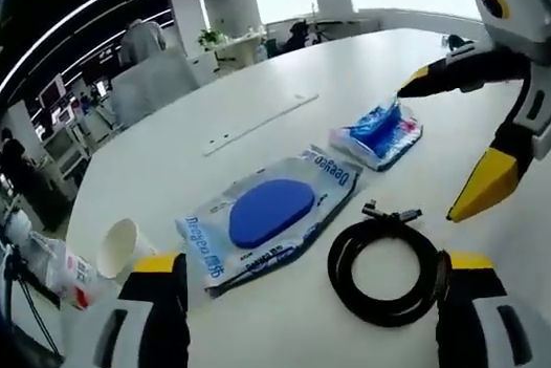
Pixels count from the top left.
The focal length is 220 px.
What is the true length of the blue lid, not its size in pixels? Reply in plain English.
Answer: I make the blue lid about 10.9 cm.
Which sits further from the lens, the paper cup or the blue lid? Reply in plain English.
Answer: That's the blue lid.
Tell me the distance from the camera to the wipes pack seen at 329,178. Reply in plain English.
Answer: Estimated at 27.1 cm.
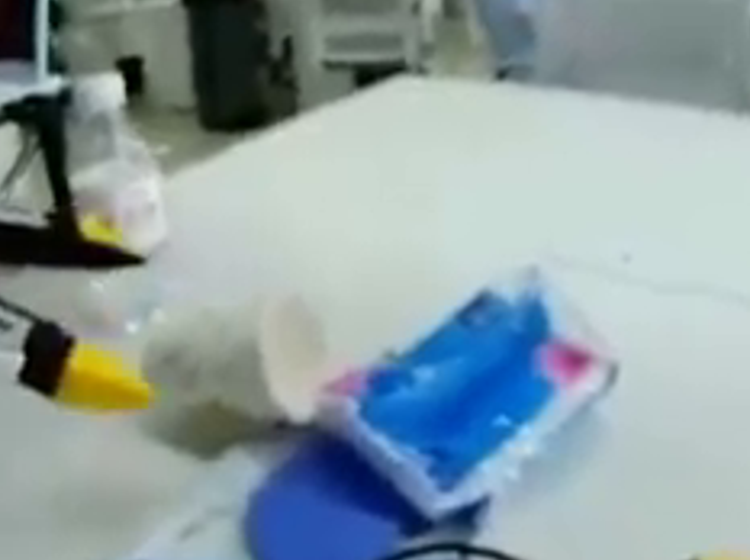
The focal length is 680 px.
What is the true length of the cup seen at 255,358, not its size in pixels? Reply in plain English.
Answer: I make the cup seen at 255,358 about 9.6 cm.
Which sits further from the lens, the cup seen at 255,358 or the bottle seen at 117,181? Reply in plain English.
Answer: That's the bottle.
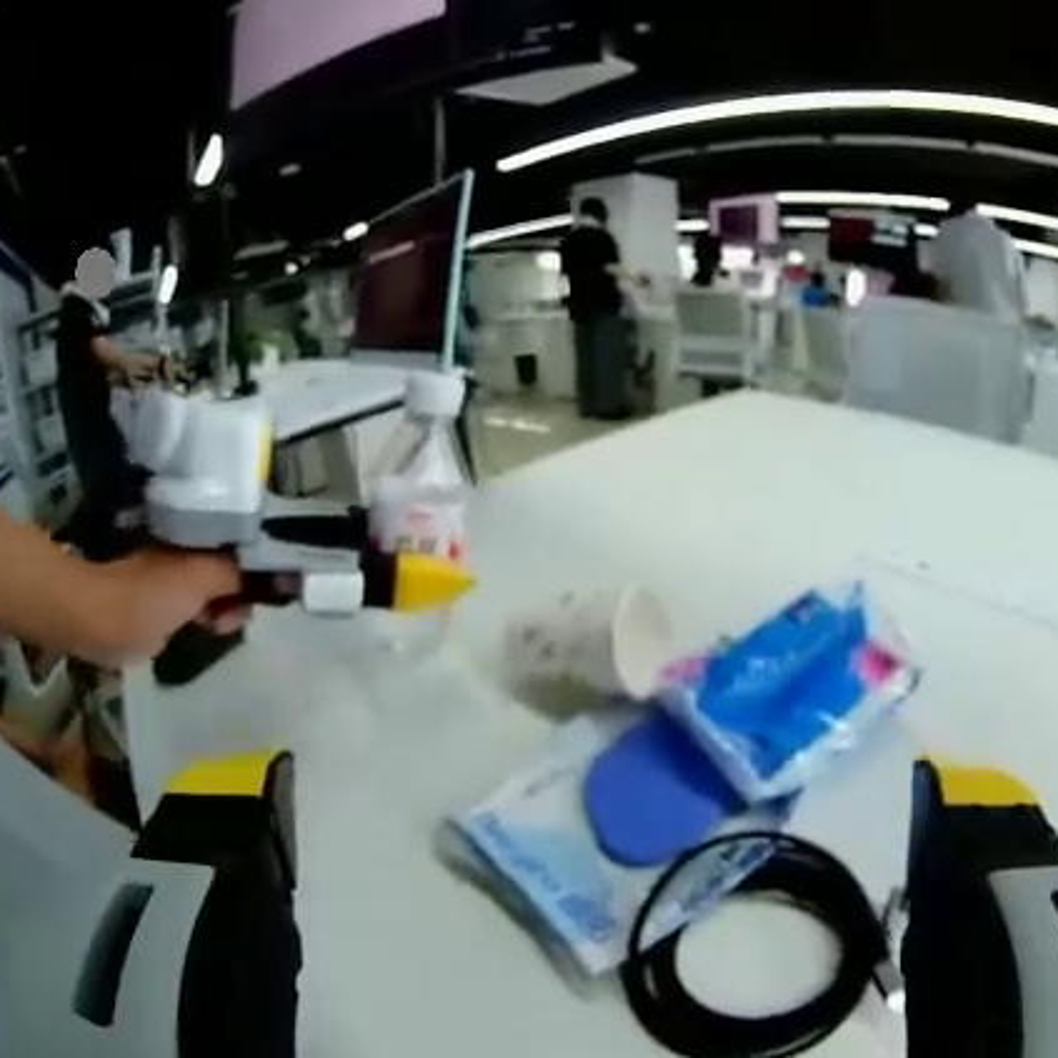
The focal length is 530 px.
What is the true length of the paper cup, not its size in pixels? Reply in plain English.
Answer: I make the paper cup about 9.4 cm.
